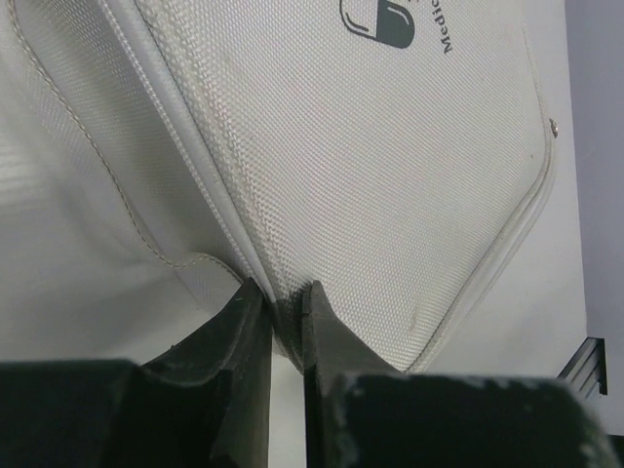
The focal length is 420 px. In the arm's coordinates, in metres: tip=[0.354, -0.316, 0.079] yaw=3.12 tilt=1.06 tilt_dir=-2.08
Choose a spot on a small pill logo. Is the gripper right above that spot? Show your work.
Small pill logo: at (376, 26)
Going straight down, the gripper lands at: (206, 271)
Offset right in the image ≈ 0.031 m
Offset up in the image ≈ 0.094 m
Image right, in the arm's axes = (cos(yaw), sin(yaw)) = (cos(3.12), sin(3.12)) = (-1.000, 0.022)
Image up, in the arm's axes = (-sin(yaw), cos(yaw)) = (-0.022, -1.000)
Move = offset right × image right + offset up × image up = 0.031 × (-1.000, 0.022) + 0.094 × (-0.022, -1.000) = (-0.033, -0.093) m
Goal = tip + move = (0.354, -0.316) + (-0.033, -0.093) = (0.321, -0.409) m
Distance to move = √((-0.033)² + (-0.093)²) = 0.099 m
Lined up (within 0.02 m)? 0.099 ≥ 0.02, so no
